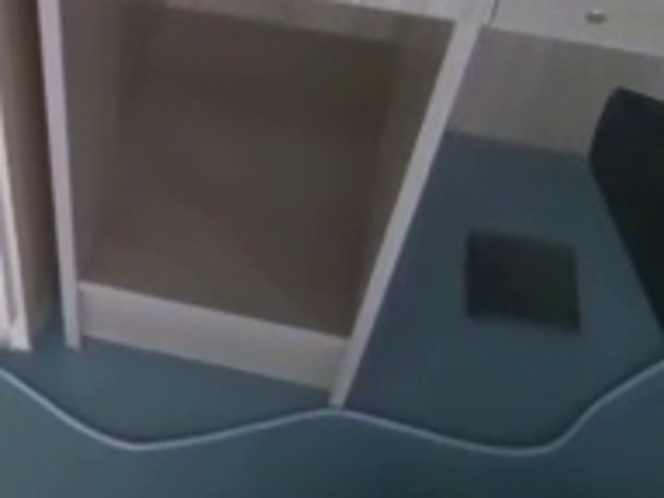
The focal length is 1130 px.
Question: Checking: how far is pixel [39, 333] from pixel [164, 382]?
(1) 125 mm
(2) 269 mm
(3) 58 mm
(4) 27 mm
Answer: (1)

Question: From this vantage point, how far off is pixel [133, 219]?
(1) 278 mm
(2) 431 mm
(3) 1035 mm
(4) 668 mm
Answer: (3)

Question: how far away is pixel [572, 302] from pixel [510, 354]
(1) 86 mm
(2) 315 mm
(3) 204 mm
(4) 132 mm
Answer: (1)

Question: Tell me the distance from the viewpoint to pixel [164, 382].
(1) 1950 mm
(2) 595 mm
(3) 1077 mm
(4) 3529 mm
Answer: (3)

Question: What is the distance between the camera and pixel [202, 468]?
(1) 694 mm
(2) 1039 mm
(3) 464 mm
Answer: (2)

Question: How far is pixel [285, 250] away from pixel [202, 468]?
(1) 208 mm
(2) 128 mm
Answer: (1)

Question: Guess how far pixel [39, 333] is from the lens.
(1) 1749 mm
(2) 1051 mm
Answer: (2)

